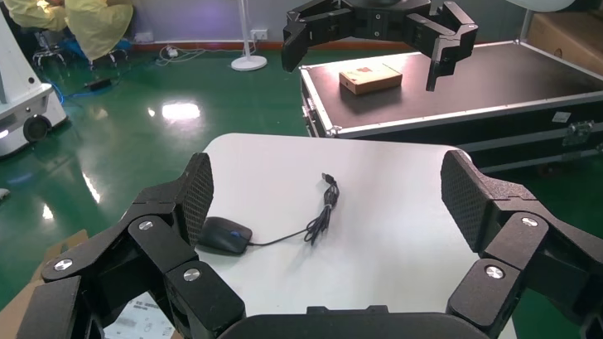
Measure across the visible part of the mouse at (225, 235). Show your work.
Physical span ≈ 5.2 cm
Endpoints: (221, 251), (230, 220)
Apparent span = √((230 − 221)² + (251 − 220)²) = 32 px
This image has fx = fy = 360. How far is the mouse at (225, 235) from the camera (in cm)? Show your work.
Distance = focal length × physical span / apparent span = 360 × 5.2 / 32 = 58.5 cm
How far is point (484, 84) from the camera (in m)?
1.635
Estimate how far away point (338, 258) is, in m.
0.557
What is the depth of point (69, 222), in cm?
180.3
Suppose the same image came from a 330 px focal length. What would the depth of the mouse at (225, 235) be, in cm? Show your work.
Distance = focal length × physical span / apparent span = 330 × 5.2 / 32 = 53.6 cm
